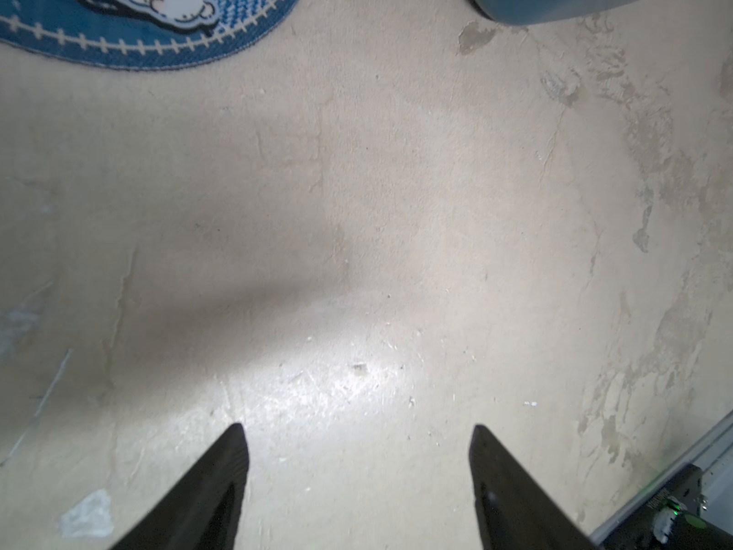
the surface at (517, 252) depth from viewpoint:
20.4 cm
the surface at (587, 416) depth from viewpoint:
25.6 cm
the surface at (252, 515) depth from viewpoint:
14.1 cm
